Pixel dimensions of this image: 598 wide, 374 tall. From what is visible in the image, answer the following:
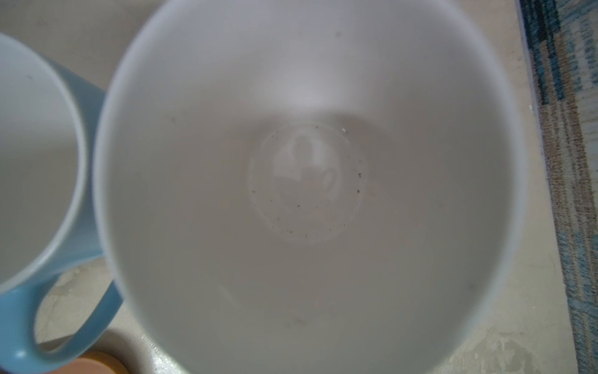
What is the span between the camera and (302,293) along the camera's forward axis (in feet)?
0.296

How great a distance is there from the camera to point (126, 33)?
7.10 inches

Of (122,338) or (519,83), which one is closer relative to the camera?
(122,338)

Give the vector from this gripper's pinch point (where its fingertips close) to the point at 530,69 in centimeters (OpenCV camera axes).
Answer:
(23.4, -15.6, 11.4)

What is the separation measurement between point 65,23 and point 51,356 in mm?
234

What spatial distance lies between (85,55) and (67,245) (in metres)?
0.194

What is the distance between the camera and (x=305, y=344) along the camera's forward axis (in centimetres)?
6.6

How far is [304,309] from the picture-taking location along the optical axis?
8.4cm

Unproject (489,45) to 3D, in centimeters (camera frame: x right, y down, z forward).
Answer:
(18.7, -12.6, 20.3)

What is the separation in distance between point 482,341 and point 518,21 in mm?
288

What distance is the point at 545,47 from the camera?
0.773ft

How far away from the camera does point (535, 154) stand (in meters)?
0.202

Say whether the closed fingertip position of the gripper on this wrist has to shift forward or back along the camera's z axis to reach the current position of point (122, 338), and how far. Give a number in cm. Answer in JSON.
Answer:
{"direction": "forward", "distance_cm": 7.5}

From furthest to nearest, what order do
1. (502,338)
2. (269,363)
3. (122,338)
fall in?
(502,338) > (122,338) > (269,363)

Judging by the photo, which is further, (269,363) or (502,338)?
(502,338)

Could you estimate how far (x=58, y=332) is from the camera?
0.167 meters

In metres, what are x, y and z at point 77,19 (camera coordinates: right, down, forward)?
(-0.185, -0.131, 0.179)

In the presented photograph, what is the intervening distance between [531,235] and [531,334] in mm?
84

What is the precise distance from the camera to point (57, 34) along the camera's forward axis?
0.581 feet

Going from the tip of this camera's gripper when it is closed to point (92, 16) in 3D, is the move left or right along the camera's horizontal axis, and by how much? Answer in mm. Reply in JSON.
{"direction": "left", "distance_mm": 172}

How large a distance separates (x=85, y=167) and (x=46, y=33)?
0.706 ft

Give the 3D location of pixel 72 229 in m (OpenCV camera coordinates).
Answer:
(-0.070, 0.013, 0.066)

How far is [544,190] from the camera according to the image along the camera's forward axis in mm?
200

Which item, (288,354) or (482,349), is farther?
(482,349)

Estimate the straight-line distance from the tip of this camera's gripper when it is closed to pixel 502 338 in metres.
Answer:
0.227

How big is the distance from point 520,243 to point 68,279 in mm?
395

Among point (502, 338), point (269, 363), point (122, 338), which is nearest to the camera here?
point (269, 363)
